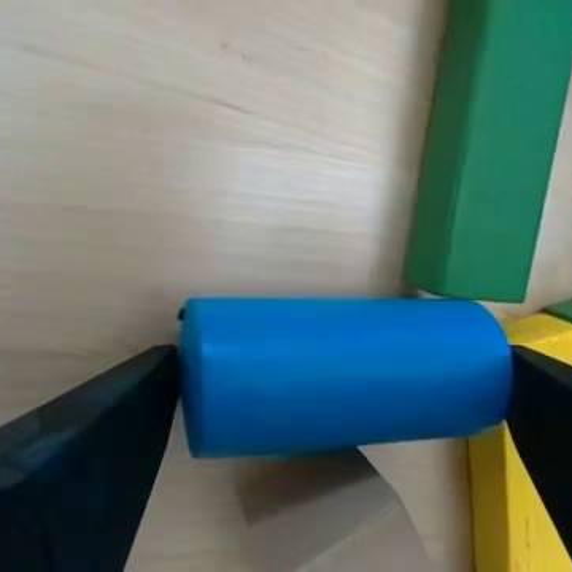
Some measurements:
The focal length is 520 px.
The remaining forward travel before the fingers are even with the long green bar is 11 millimeters.
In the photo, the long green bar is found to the right of the gripper.
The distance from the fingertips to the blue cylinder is 18 millimeters.
